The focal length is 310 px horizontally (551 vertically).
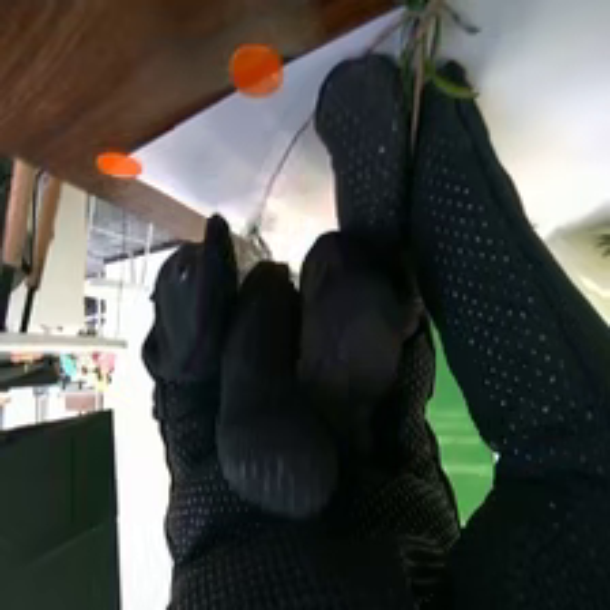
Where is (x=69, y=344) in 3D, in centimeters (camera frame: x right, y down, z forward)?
(-47.0, 4.6, 60.0)

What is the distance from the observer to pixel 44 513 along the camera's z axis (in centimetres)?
63.6

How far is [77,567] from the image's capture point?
678 millimetres

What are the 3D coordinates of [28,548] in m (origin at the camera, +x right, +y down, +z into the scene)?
(-0.551, 0.273, 0.604)

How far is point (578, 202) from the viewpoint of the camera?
16.3 centimetres

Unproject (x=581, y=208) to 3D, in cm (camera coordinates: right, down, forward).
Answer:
(15.1, -2.9, 16.9)

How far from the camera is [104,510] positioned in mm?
751

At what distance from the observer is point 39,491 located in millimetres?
633

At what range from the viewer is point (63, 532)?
662 mm

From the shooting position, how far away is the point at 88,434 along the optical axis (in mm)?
744

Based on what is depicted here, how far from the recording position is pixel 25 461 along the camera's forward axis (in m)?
0.621

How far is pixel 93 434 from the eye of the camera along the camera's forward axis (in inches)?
29.76
